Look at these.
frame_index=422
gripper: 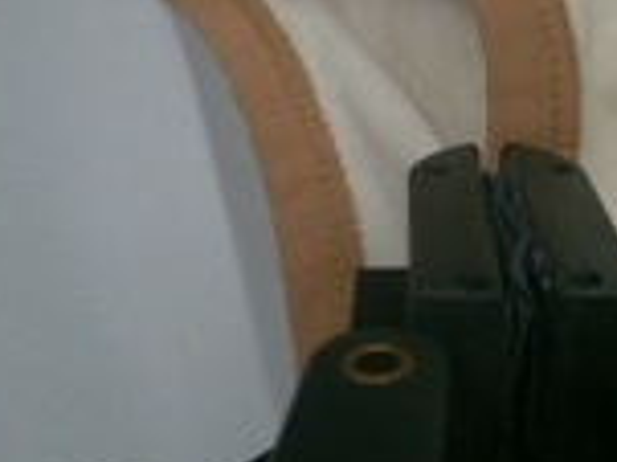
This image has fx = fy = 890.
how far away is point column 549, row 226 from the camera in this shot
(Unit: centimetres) approx. 8.5 cm
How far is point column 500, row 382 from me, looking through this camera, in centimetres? approx. 7.8 cm
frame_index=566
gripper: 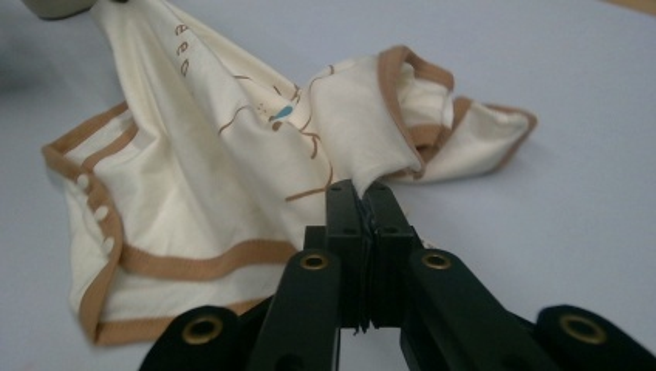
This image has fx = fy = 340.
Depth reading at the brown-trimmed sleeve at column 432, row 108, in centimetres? approx. 19.1 cm
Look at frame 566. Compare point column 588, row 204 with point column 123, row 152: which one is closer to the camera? point column 588, row 204
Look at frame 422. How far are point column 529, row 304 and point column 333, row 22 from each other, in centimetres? approx. 8.3 cm
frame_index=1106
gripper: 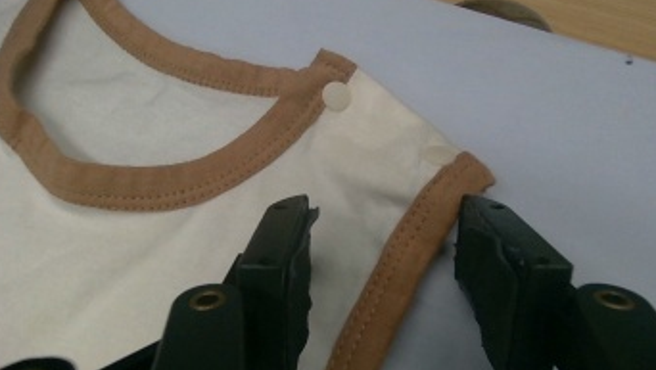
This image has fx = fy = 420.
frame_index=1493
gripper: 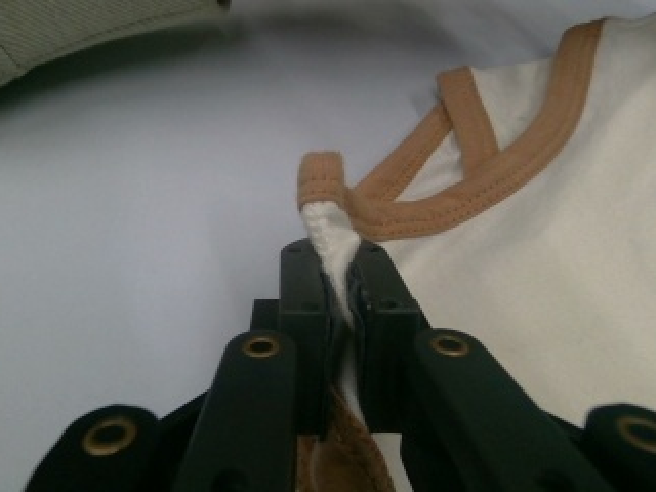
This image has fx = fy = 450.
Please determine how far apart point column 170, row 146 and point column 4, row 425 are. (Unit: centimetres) approx. 9.9 cm
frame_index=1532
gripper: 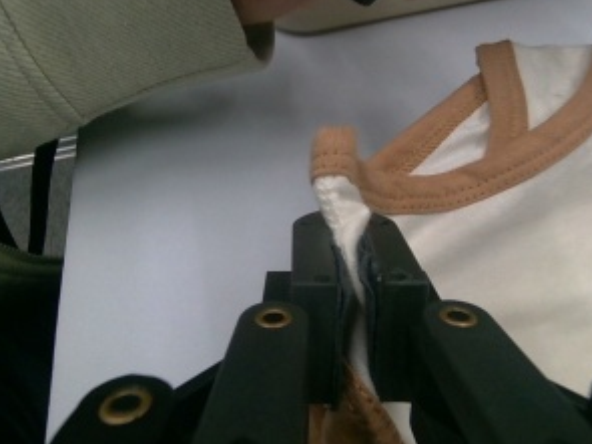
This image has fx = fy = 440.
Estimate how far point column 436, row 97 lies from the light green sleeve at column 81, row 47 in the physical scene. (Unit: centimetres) approx. 16.0 cm
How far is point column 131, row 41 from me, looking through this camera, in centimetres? approx. 14.7 cm
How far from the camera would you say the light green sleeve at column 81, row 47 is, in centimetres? approx. 14.5 cm
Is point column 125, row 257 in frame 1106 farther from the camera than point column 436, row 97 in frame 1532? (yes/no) no
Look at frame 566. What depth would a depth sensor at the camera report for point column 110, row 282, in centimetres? approx. 16.7 cm
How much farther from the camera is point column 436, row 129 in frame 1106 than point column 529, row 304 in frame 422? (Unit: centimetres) 4.3 cm
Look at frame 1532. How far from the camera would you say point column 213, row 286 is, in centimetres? approx. 16.5 cm
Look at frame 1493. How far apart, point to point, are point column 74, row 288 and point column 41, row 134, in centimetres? approx. 6.9 cm
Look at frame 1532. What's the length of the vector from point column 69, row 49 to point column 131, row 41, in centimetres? approx. 2.0 cm
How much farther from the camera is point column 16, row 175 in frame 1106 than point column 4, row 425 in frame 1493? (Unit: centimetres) 2.4 cm
